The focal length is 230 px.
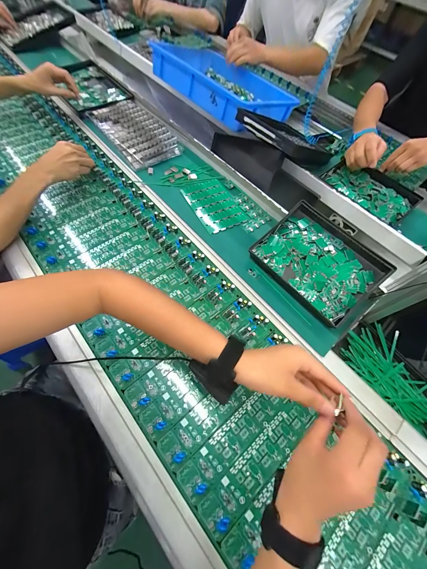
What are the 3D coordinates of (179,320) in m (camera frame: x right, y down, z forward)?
(-0.043, 0.045, 0.297)

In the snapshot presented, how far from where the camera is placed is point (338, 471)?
23.1 cm

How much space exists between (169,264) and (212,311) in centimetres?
14.3

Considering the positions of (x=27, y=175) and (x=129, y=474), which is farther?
(x=27, y=175)

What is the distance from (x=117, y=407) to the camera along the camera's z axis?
14.58 inches

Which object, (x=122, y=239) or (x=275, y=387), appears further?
(x=122, y=239)

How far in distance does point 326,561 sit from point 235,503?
0.131 meters

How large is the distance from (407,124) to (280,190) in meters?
0.635

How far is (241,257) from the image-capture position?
0.530m

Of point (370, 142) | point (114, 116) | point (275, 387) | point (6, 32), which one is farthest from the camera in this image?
point (6, 32)

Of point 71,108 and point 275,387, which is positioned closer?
point 275,387

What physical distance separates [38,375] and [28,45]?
1.418 metres

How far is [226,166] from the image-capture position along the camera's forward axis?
62.6 cm

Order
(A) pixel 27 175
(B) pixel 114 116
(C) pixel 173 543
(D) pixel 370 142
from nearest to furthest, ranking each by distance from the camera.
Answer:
(C) pixel 173 543, (A) pixel 27 175, (D) pixel 370 142, (B) pixel 114 116

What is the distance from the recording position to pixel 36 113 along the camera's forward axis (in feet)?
2.354

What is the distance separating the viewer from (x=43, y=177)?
1.653 ft

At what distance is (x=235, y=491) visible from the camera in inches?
13.80

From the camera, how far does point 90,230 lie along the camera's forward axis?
20.98 inches

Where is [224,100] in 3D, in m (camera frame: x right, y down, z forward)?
(0.029, -0.517, 0.640)

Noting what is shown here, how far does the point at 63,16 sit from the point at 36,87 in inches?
32.59

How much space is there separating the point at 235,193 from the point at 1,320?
56.3 centimetres

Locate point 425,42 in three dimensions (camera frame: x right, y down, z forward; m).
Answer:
(0.632, -0.725, 0.701)

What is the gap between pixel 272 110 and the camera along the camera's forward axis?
0.678 meters
